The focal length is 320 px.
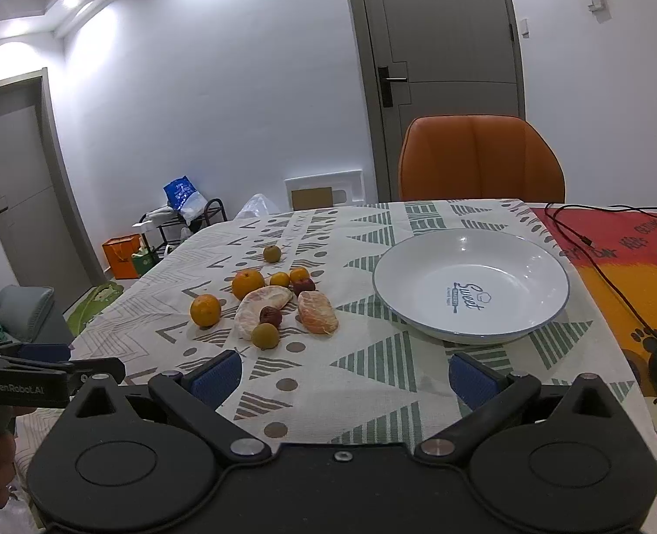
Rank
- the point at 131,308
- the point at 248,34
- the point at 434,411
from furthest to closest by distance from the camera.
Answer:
the point at 248,34 → the point at 131,308 → the point at 434,411

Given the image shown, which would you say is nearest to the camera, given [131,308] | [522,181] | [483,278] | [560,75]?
[483,278]

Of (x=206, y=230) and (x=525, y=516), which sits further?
(x=206, y=230)

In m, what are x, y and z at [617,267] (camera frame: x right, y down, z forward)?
(0.396, -0.003, 0.315)

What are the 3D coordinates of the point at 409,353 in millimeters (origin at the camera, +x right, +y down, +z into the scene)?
(70, 76, 272)

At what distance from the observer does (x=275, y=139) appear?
5.797 ft

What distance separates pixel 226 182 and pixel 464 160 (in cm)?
156.1

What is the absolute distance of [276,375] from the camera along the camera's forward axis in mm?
274

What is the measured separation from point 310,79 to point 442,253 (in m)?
1.572

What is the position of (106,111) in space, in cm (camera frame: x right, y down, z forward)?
(-168.1, -117.4, 180.6)

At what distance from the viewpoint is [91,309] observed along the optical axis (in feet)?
6.518

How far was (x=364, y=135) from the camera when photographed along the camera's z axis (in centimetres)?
166.5

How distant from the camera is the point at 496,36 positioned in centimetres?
122.8

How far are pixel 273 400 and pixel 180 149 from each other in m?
2.084

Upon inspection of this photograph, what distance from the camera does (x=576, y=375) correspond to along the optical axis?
0.657ft

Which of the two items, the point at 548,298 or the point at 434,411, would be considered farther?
the point at 548,298

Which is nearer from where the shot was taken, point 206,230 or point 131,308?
point 131,308

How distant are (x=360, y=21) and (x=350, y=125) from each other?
0.613 metres

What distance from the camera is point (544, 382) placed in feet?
0.684

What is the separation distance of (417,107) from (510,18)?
0.793 metres

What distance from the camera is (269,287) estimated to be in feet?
1.267

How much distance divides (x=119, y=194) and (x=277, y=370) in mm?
2529

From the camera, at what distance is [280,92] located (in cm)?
162.4
